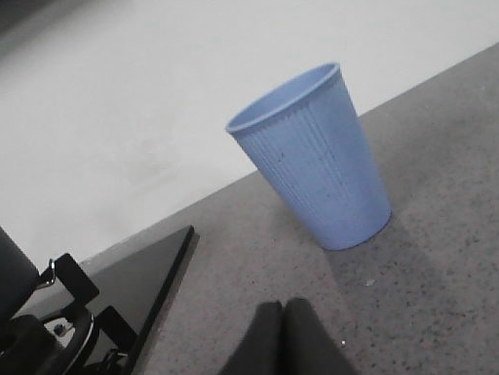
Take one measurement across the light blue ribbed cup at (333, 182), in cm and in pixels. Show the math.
True size ≈ 12.2 cm
Edges: (276, 88), (367, 238)
Size in the image = √((367 − 276)² + (238 − 88)²) = 175 px
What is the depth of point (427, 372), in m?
0.196
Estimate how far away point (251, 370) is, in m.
0.075
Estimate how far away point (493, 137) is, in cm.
34.6
